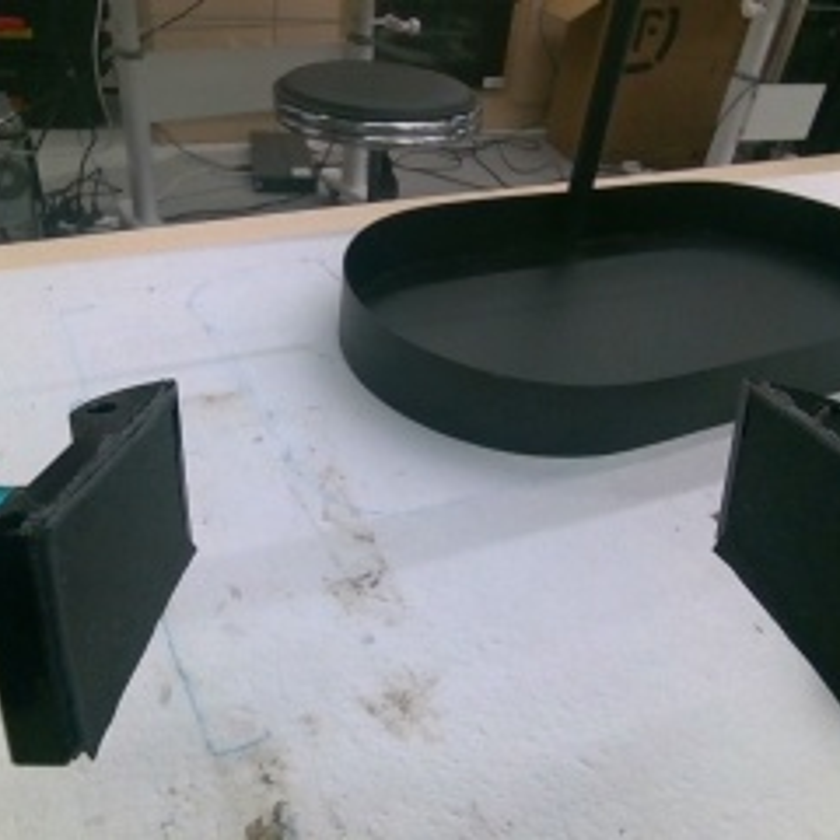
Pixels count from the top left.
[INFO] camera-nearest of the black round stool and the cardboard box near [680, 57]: the black round stool
